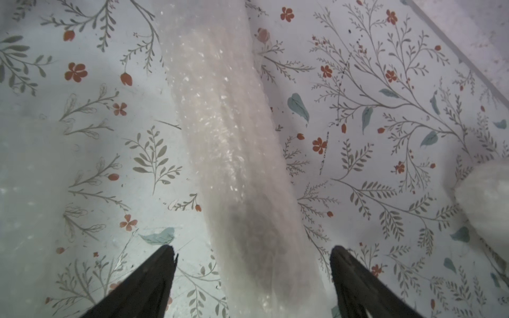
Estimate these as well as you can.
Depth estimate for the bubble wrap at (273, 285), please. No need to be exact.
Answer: around 11 centimetres
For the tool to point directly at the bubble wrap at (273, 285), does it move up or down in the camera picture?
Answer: down
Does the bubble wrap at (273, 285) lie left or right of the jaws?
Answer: right
